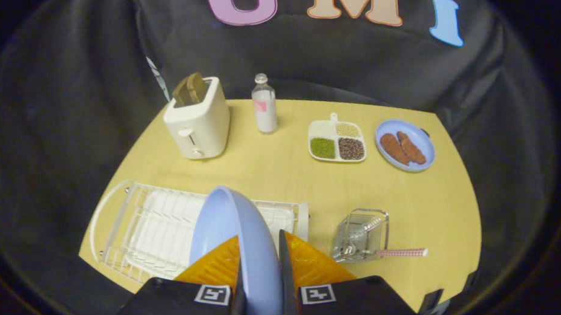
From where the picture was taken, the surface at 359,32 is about 53.4 centimeters away.
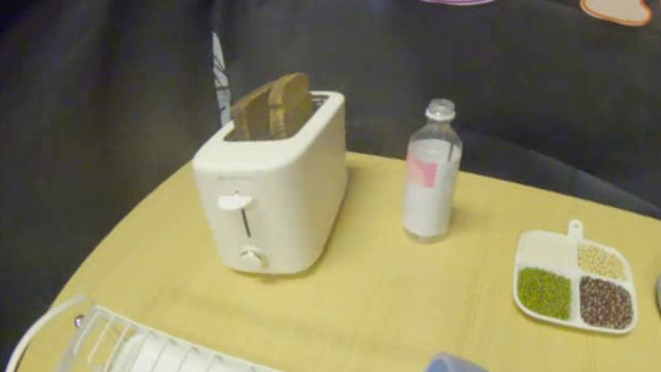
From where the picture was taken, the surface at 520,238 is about 46.1 centimeters away.
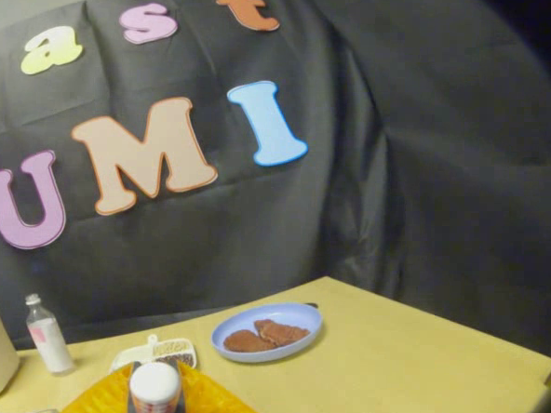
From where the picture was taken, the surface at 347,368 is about 34.8 centimeters away.
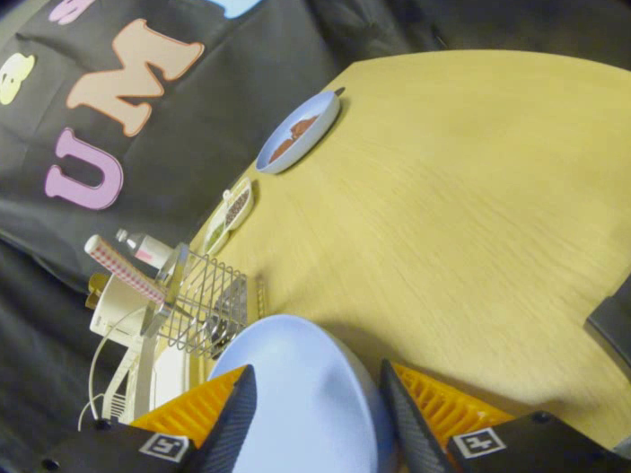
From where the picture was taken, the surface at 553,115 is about 13.9 centimeters away.
